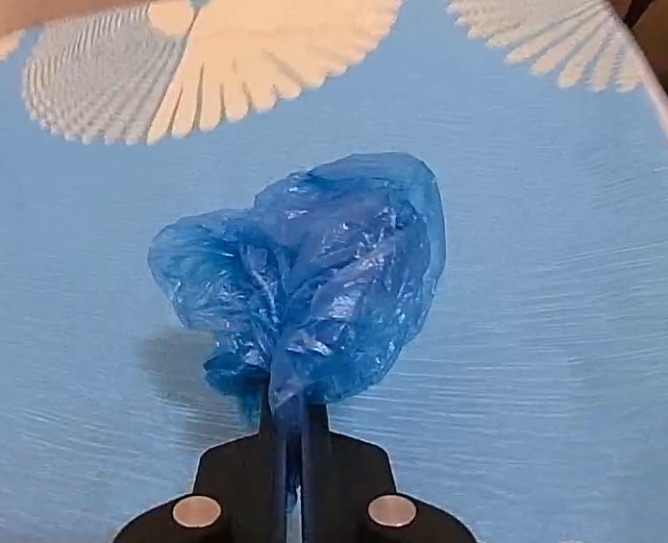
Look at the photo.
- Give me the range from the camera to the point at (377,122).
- approx. 25.2 cm
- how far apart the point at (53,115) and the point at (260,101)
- approx. 12.9 cm
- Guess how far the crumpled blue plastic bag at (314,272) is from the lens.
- approx. 11.6 cm
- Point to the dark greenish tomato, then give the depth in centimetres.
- can't see any dark greenish tomato
